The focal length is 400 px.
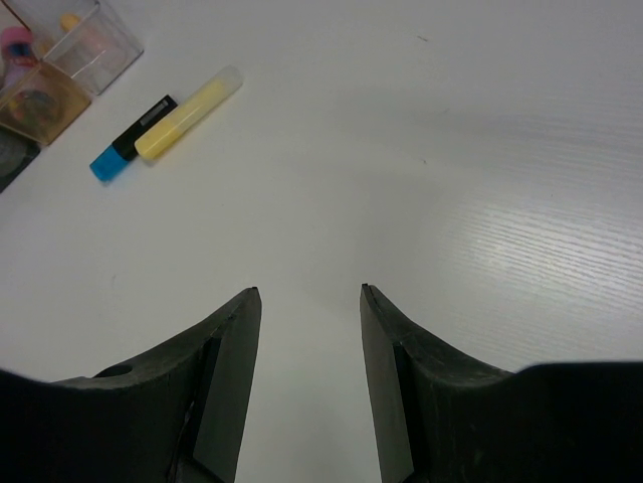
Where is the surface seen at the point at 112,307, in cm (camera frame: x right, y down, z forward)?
(-18.7, 5.6, 34.8)

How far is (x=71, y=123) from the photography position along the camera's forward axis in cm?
43.3

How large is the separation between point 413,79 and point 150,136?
9.35 inches

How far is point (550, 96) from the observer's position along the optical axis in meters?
0.270

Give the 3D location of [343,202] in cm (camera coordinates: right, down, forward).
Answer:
(1.5, -3.1, 30.1)

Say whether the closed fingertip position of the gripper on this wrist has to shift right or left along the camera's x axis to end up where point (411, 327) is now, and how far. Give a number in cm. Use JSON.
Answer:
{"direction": "right", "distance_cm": 2.7}

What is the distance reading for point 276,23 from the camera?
0.371 metres

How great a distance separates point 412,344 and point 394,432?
1.9cm

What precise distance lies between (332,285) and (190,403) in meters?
0.214

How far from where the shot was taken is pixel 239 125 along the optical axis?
353mm

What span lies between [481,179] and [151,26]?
389 mm

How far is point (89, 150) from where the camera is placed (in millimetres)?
412

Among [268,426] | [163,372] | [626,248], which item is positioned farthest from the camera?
[268,426]

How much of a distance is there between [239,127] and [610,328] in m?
0.311

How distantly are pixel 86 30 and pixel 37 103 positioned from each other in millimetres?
90

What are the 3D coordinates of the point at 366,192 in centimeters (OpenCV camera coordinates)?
(3.2, -3.8, 29.7)

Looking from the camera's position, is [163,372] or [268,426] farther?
[268,426]

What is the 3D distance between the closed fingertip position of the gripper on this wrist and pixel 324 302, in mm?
138

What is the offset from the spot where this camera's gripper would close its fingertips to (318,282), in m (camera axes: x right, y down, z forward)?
(0.002, 0.008, 0.141)

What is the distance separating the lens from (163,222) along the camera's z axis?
0.354 metres

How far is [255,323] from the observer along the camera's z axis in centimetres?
14.0

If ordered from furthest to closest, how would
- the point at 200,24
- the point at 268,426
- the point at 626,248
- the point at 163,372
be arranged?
the point at 200,24
the point at 268,426
the point at 626,248
the point at 163,372

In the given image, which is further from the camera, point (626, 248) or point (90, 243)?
point (90, 243)

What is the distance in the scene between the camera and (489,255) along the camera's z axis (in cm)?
25.6

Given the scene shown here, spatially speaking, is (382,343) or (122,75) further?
(122,75)

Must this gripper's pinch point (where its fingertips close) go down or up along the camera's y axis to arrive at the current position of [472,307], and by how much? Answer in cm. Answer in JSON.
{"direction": "down", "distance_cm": 2.1}

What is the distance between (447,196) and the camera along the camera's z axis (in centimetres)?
27.6
